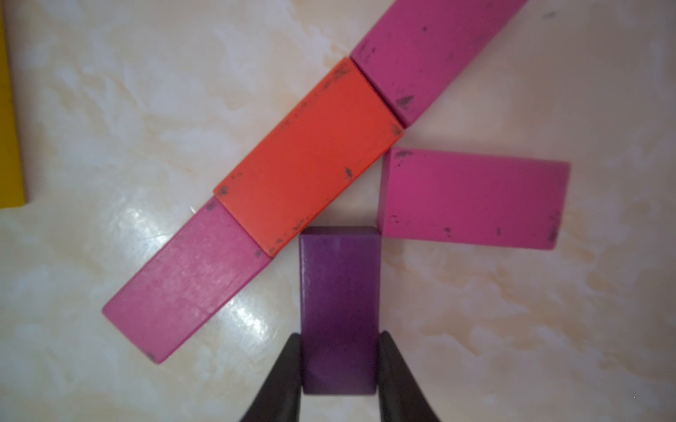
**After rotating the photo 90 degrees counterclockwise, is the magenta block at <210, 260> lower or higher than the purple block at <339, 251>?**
Lower

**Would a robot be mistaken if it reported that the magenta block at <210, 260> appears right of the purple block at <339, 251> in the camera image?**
Yes

